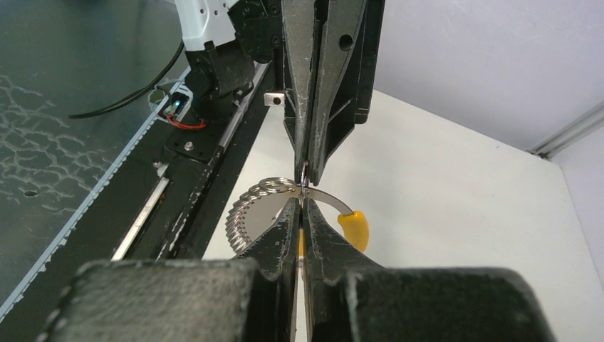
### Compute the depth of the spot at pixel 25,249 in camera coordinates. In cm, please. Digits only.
34.8

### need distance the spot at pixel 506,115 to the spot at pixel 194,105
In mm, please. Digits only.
725

